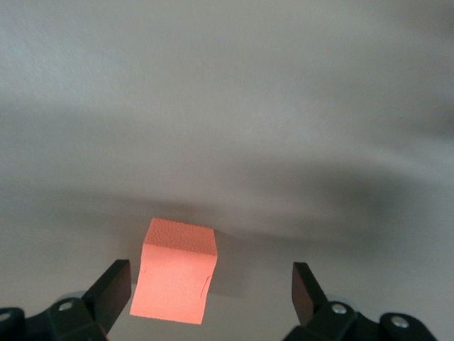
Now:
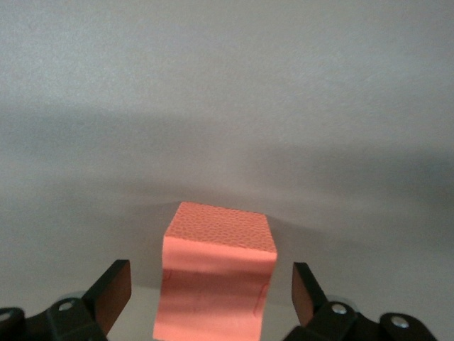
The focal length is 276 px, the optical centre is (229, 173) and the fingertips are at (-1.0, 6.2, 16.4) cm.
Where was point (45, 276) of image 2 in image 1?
[35, 273]
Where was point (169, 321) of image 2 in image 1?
[143, 303]
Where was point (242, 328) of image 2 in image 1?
[192, 308]
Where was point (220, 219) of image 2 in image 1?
[181, 232]
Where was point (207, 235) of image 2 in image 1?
[172, 243]
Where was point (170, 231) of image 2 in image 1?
[147, 240]
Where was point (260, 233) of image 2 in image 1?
[208, 242]
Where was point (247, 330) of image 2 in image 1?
[195, 309]
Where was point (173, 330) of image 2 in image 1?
[145, 309]
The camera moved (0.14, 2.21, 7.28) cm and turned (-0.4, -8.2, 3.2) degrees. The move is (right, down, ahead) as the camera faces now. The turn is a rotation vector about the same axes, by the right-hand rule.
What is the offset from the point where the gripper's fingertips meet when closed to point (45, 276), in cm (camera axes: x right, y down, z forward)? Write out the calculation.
Same point in image 1: (35, 273)
Lens distortion: small
With the camera's turn undone = (35, 273) rotated by (0.4, 8.2, -3.2) degrees = (94, 272)
Disparity in x = 94 − 45 = 49 px
Pixels from centre = 94 − 229 = -135 px
Depth = (focal length × move right − pixels from centre × move ahead) ÷ disparity = (276 × 0.14 − (-135) × 7.28) ÷ 49 = (38.64 − (-982.8)) ÷ 49 = 1021.44 ÷ 49 = 20.8 cm
Right of the camera ≈ -14.0 cm
Down from the camera ≈ 7.9 cm
From the fingertips = (right, down, depth) − fingertips = (-14.0, 7.9, 20.8) − (-1.0, 6.2, 16.4) = (-13.0, 1.7, 4.4) cm
Would the fingertips close on that exact spot? no
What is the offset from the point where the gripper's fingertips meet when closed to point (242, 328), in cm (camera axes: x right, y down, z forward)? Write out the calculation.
Same point in image 1: (192, 308)
Lens distortion: small
With the camera's turn undone = (192, 308) rotated by (0.4, 8.2, -3.2) degrees = (239, 305)
Disparity in y = 305 − 328 = -23 px
Pixels from centre = 305 − 173 = 132 px
Depth = (focal length × move down − pixels from centre × move ahead) ÷ disparity = (276 × 2.21 − 132 × 7.28) ÷ (-23) = (609.96 − 960.96) ÷ (-23) = -351 ÷ (-23) = 15.3 cm
Right of the camera = (x − centre x) × depth ÷ focal length = (242 − 229) × 15.3 ÷ 276 = 0.7 cm
Down from the camera = (y − centre y) × depth ÷ focal length = (328 − 173) × 15.3 ÷ 276 = 8.6 cm
From the fingertips = (right, down, depth) − fingertips = (0.7, 8.6, 15.3) − (-1.0, 6.2, 16.4) = (1.7, 2.4, -1.1) cm
Would the fingertips close on that exact spot? no
